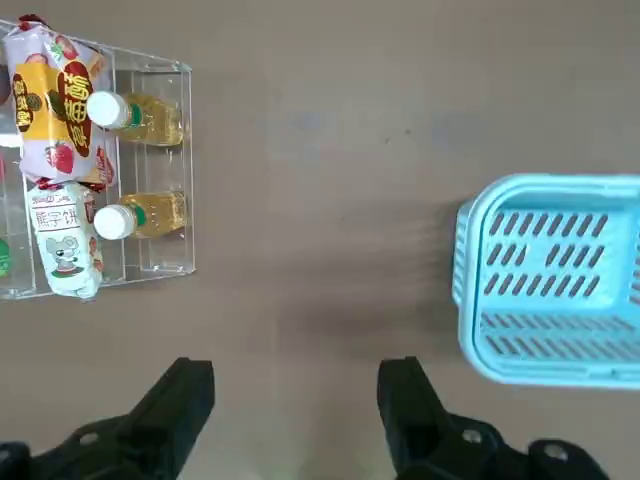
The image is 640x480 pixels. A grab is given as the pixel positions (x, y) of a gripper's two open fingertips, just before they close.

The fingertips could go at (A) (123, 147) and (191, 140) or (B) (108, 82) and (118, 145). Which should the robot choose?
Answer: B

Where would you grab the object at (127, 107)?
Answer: [[112, 136], [130, 91]]

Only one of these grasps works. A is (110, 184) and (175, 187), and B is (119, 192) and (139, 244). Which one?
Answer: B

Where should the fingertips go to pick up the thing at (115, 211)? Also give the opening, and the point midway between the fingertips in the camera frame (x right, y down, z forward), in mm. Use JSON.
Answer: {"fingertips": [[120, 250], [133, 189]], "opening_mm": 81, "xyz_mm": [-244, -30, 479]}

